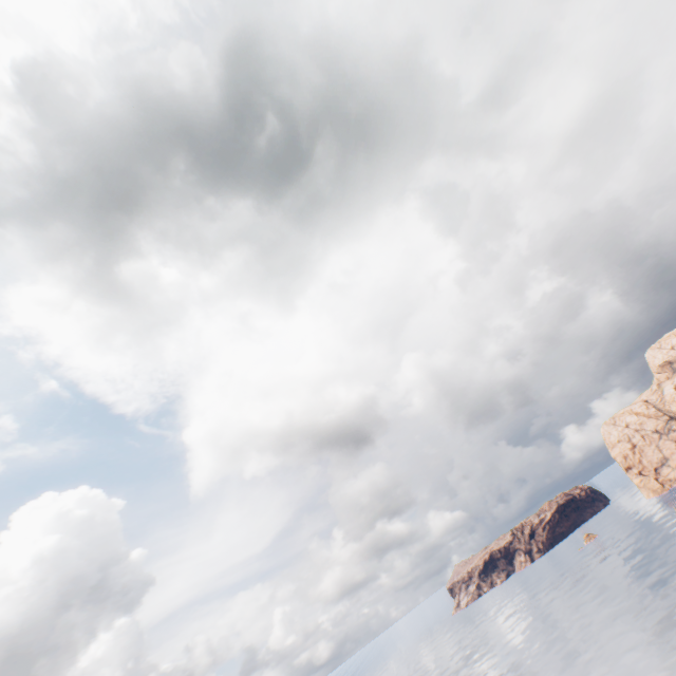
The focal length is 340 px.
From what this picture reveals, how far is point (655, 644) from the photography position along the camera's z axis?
48.5 meters

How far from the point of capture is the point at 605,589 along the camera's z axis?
77.2 m

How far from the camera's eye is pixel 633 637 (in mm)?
53719

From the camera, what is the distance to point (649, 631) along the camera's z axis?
172 feet

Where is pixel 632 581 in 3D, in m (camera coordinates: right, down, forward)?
(62.77, 51.95, 72.12)

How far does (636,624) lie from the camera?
56.3 meters

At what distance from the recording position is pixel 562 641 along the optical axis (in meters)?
68.5

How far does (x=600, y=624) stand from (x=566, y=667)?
11.9 m

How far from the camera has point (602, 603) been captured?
236 ft

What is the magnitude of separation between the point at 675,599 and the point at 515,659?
38748 millimetres

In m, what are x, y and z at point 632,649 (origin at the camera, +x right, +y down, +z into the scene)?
(44.58, 47.14, 51.22)

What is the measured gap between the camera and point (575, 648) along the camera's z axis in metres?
62.9

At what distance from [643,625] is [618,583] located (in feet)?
86.8

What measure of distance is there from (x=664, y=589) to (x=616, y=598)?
43.2 feet

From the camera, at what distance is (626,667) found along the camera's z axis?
1902 inches

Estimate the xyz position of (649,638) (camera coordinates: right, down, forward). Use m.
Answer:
(46.76, 45.18, 50.81)
